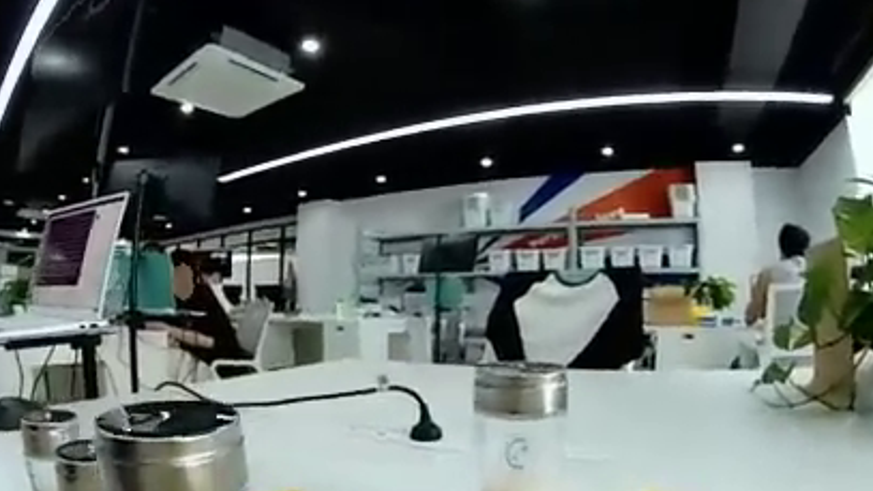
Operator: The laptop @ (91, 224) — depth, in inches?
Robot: 25.3
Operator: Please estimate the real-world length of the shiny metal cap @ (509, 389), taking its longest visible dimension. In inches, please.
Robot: 2.0
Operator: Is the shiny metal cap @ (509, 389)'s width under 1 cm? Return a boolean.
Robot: false
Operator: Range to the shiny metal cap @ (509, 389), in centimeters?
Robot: 23.7
